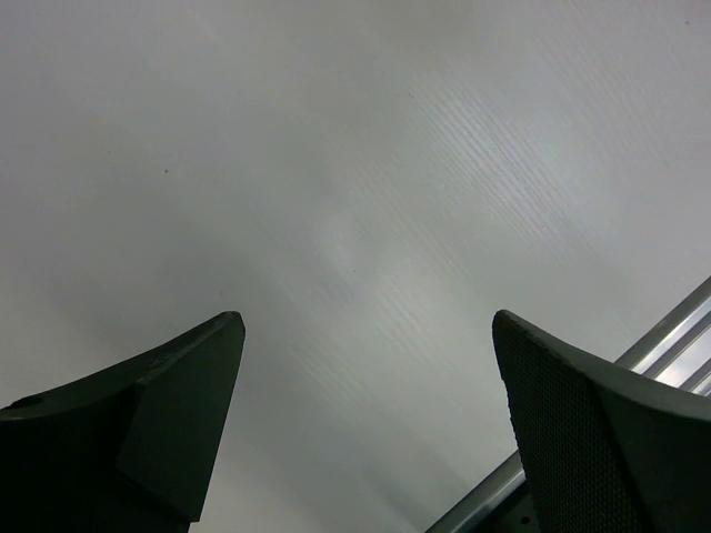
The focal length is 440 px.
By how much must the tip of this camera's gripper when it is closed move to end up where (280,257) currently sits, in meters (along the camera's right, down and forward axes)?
(-0.052, -0.026, 0.125)

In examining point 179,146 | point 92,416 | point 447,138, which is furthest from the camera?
point 447,138

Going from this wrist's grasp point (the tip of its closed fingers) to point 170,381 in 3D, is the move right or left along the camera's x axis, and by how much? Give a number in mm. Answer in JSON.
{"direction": "left", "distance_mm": 44}

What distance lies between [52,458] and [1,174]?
0.854 ft

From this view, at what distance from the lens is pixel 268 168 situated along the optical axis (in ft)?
0.88

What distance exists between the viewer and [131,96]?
0.25 m

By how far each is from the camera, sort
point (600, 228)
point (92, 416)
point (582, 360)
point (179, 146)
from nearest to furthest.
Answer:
point (92, 416) → point (582, 360) → point (179, 146) → point (600, 228)

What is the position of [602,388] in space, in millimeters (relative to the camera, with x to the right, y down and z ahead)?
(46, 23, 81)

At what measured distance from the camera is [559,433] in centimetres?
9.7

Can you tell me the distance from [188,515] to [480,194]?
243 mm

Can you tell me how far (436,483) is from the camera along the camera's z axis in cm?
30.7

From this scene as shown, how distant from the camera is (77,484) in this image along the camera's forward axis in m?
0.07

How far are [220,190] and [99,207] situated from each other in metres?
0.07

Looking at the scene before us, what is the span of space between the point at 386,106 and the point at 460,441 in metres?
0.23

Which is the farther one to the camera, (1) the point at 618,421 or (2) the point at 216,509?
(2) the point at 216,509

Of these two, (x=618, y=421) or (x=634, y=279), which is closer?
(x=618, y=421)

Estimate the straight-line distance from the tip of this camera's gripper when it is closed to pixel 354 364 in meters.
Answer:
0.15

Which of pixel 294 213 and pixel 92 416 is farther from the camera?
pixel 294 213

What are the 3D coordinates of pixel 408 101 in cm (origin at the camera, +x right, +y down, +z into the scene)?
(3.0, -10.5, 27.3)

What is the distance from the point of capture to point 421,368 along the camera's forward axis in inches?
11.63

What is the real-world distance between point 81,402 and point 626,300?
33.6 cm

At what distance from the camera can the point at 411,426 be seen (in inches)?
11.79

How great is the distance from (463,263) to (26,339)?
0.28 metres

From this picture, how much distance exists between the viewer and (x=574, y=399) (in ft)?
0.29

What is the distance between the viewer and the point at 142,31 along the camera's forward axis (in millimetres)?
249

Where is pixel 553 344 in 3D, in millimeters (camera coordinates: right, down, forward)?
(48, 19, 108)

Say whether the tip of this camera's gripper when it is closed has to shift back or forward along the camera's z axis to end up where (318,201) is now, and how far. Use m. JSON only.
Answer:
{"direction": "forward", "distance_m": 0.124}
